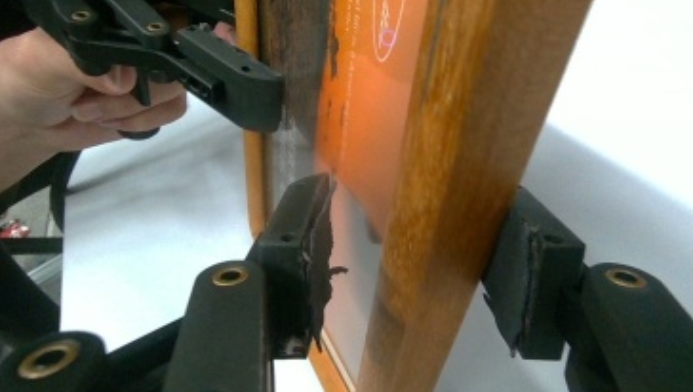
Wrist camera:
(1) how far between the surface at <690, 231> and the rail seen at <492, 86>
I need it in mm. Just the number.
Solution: 150
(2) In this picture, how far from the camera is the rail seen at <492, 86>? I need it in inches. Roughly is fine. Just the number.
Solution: 2
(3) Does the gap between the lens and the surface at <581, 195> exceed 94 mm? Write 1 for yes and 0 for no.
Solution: 1
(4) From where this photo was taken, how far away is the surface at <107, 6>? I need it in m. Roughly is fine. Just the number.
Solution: 0.15
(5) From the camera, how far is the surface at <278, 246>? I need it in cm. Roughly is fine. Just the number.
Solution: 7
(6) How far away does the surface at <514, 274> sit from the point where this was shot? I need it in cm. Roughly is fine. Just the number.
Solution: 7
